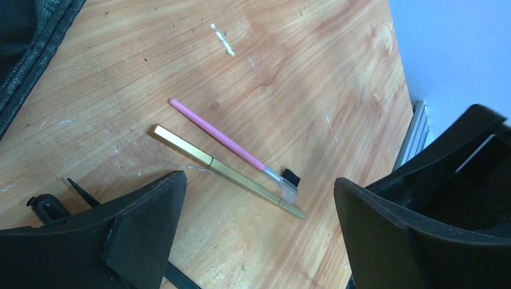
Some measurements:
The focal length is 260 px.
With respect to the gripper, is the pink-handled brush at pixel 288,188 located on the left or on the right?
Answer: right
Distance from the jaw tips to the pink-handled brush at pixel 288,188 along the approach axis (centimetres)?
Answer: 3.4 cm
